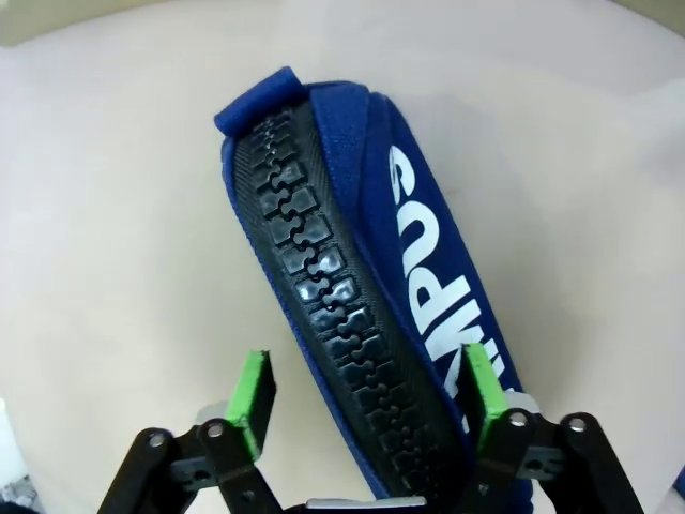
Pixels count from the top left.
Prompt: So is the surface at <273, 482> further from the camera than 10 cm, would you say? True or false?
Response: true

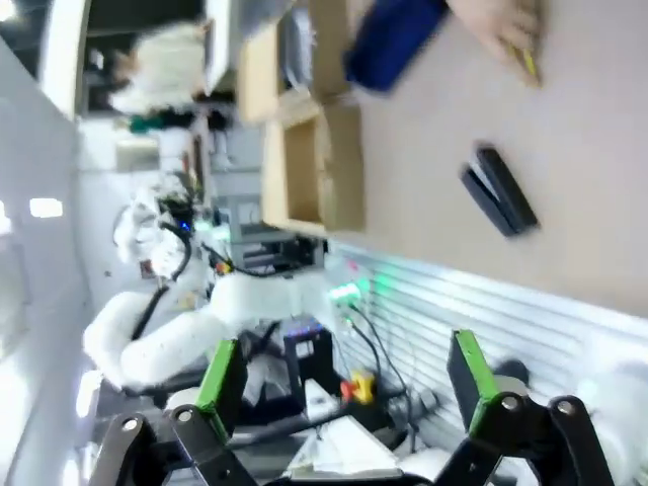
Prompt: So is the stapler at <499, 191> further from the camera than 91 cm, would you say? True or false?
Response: false

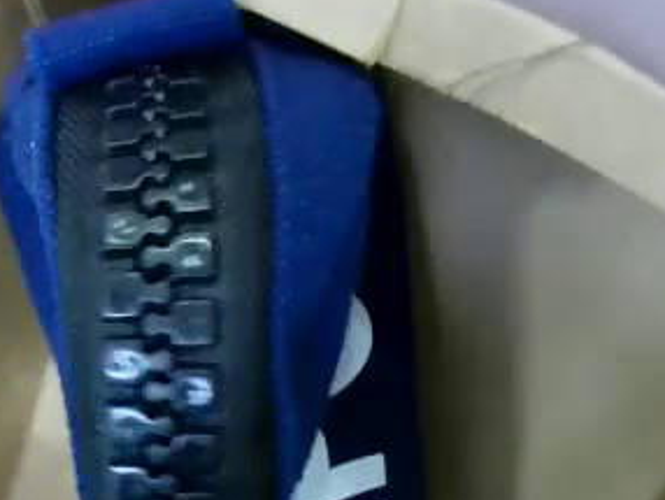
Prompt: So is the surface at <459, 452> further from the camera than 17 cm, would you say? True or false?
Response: true

